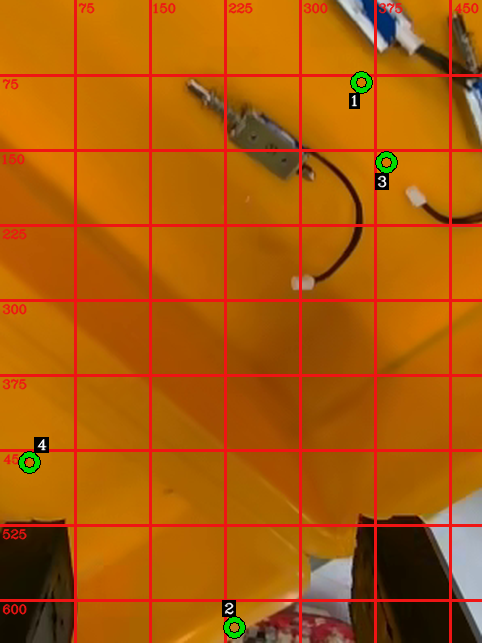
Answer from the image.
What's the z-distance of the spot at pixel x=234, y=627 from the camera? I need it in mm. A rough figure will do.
308 mm
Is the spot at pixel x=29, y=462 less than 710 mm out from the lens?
Yes
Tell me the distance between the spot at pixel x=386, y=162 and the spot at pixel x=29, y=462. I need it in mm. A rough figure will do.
229 mm
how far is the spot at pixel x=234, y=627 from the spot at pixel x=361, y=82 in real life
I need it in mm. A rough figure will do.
246 mm
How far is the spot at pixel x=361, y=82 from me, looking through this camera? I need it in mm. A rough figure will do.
239 mm
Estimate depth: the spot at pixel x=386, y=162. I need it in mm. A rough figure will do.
258 mm
